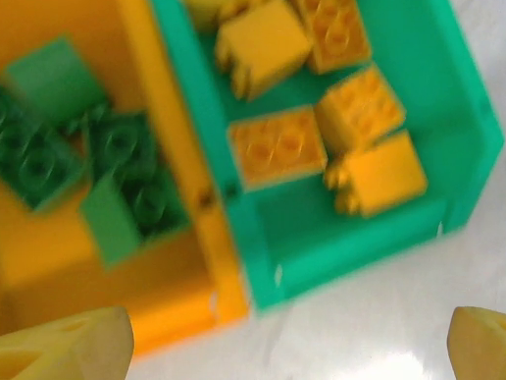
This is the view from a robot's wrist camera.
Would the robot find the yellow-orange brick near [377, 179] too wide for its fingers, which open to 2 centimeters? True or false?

true

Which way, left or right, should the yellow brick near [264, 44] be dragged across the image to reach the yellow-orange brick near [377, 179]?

right

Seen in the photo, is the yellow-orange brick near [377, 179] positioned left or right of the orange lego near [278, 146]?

right

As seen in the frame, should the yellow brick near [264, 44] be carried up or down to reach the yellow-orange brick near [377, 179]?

down

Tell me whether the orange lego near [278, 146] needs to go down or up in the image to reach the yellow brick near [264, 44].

up

